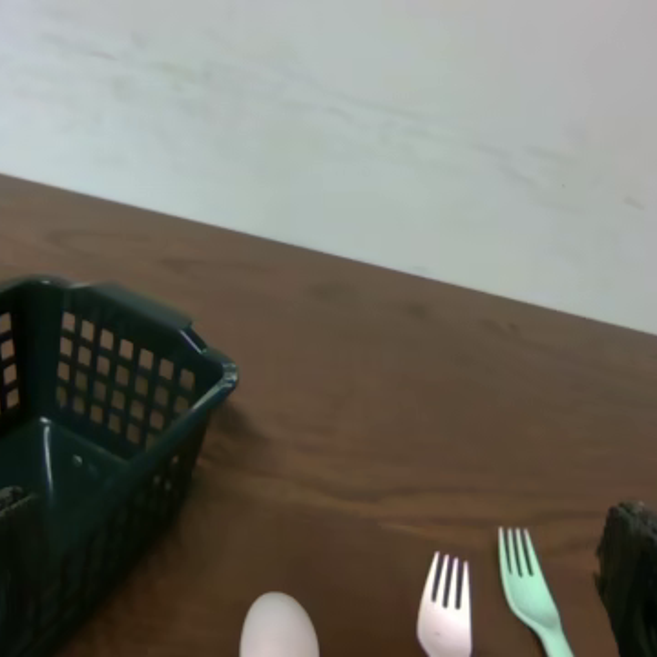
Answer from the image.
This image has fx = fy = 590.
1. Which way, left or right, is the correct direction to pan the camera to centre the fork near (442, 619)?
right
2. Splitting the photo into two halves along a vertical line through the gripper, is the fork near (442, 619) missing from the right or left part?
left
